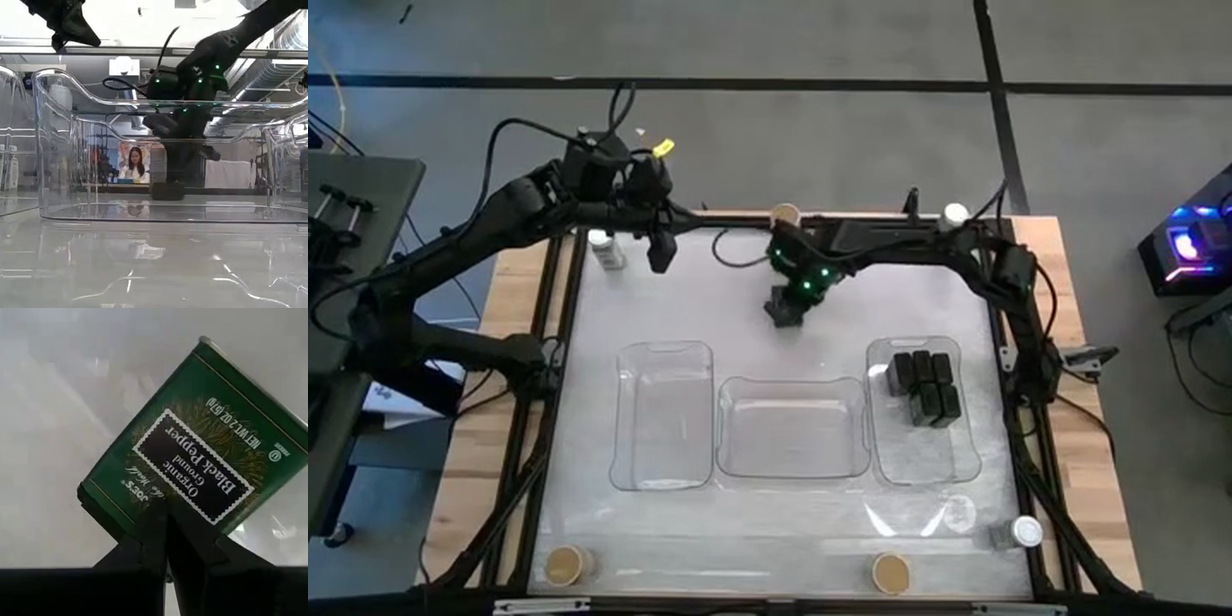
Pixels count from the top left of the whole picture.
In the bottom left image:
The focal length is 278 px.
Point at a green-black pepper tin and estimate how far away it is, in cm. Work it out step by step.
Location: (206, 454)
Edge pixels: (136, 415), (249, 514)
Size in the image = √((249 - 136)² + (514 - 415)²) = 150 px
True size ≈ 5.5 cm
Depth = focal length × true size / size in the image = 278 × 5.5 / 150 = 10.2 cm
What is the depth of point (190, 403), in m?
0.099
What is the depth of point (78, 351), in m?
0.131
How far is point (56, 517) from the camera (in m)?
0.151
